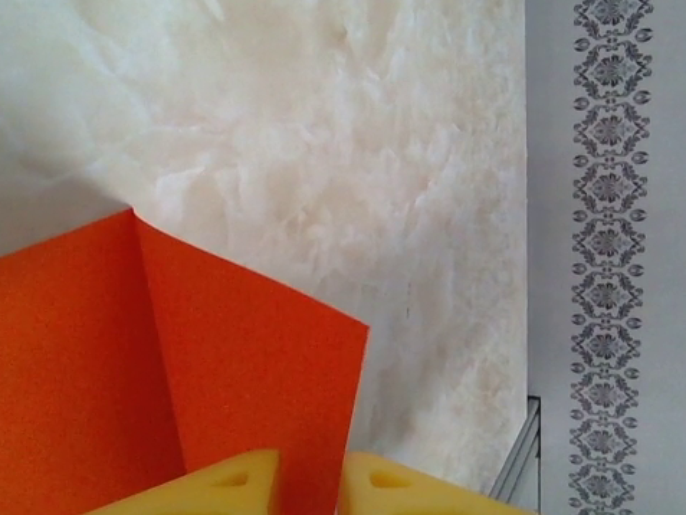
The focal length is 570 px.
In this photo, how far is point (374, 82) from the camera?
28.0cm

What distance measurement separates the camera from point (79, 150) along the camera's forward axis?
13.7 centimetres

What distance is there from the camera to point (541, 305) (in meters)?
0.675

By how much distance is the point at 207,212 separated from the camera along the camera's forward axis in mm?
179

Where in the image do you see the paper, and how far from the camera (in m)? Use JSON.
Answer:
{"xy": [28, 397], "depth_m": 0.125}

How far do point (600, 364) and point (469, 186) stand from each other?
0.356 meters

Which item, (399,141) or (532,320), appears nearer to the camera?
(399,141)

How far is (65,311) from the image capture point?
133 mm

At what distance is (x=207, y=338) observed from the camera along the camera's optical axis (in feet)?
0.415

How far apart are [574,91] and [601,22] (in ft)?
0.227

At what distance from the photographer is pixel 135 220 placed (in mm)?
151

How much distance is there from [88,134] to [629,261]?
61.1 centimetres

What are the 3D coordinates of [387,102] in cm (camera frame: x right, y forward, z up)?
(2.2, 29.4, 7.9)

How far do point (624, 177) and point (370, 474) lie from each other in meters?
0.614

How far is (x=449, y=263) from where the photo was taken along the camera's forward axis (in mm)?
388

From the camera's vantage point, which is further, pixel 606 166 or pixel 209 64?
pixel 606 166

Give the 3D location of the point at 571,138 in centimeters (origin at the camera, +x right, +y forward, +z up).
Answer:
(24.5, 62.6, 12.7)

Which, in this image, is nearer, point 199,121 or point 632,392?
point 199,121
